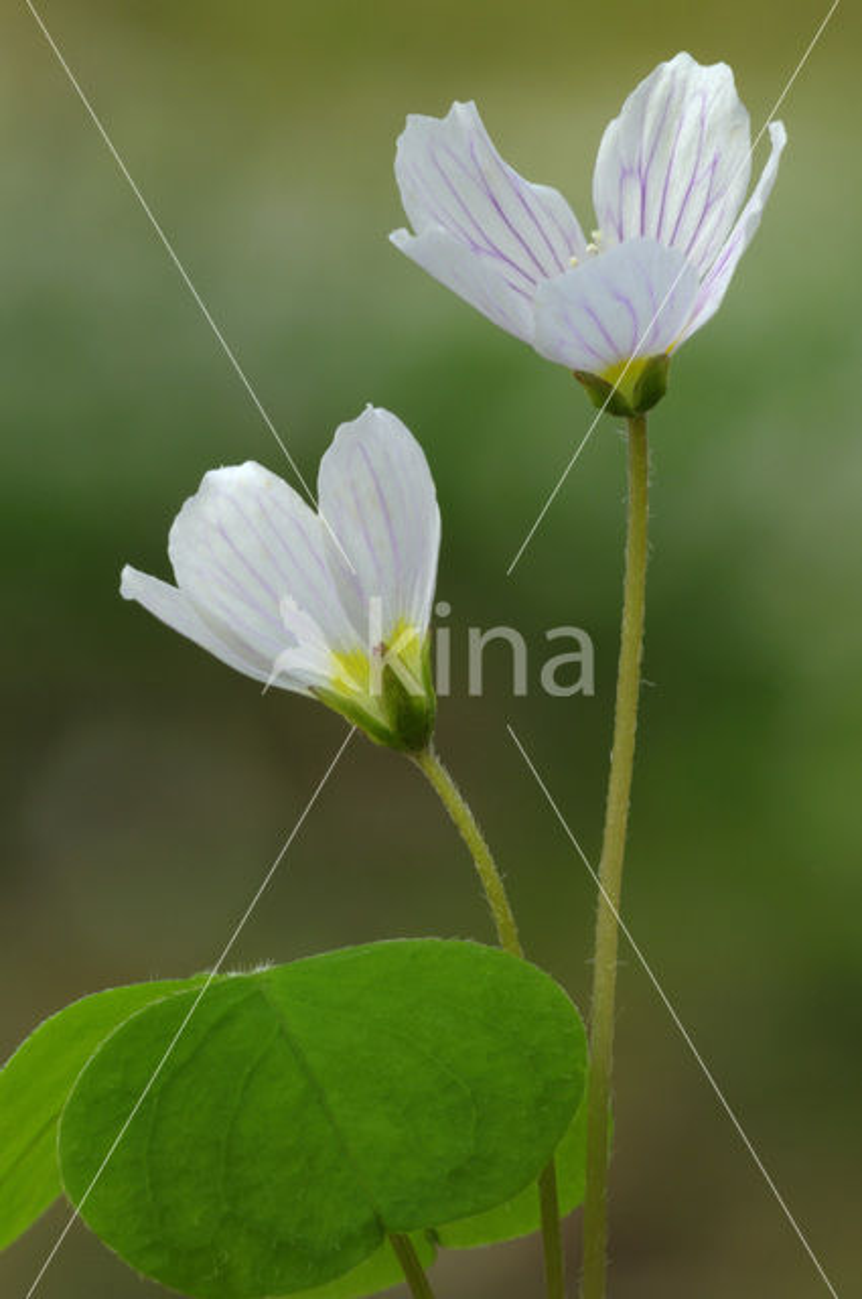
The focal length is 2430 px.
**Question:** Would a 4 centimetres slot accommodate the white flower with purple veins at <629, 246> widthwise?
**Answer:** yep

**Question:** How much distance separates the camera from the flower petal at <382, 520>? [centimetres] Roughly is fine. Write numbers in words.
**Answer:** twelve centimetres

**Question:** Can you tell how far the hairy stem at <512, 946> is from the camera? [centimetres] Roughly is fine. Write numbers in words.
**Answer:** eleven centimetres

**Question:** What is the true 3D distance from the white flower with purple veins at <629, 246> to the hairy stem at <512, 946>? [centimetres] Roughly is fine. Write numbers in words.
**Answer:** three centimetres

